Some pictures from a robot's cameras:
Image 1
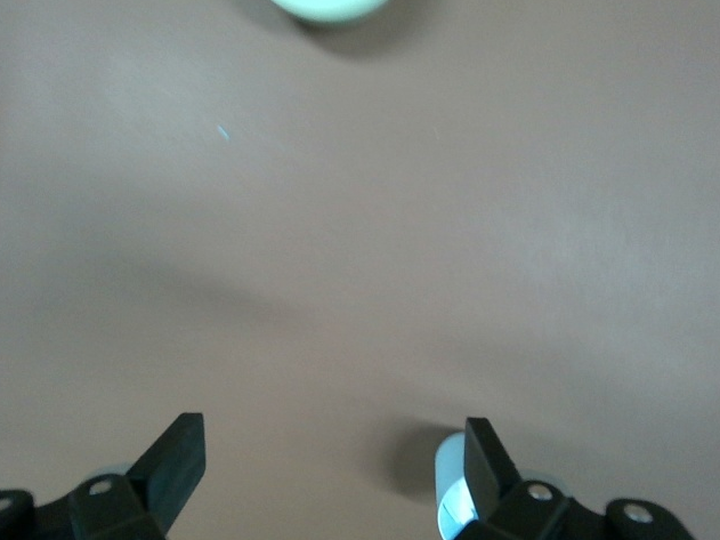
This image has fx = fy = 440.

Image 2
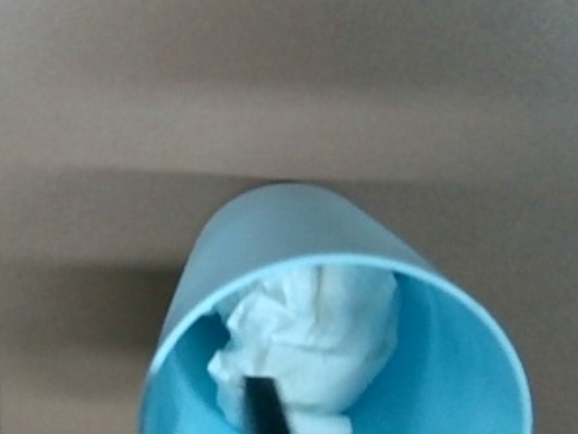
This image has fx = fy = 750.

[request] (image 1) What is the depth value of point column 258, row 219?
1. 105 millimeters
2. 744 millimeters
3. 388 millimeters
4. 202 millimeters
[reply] 3
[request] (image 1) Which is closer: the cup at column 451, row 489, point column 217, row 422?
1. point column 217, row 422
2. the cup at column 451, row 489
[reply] 2
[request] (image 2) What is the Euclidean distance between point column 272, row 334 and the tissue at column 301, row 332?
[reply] 8 millimeters
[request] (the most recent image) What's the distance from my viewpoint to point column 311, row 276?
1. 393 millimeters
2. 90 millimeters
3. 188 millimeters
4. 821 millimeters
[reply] 3
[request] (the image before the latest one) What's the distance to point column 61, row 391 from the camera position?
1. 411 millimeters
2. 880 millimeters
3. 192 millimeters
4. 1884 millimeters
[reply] 1
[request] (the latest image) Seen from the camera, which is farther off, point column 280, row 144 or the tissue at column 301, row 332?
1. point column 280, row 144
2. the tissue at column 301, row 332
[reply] 1
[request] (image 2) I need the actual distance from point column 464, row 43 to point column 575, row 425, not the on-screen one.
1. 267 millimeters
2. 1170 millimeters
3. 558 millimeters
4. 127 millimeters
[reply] 4
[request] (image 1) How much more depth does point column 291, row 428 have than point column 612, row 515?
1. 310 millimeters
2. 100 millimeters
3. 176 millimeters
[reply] 1
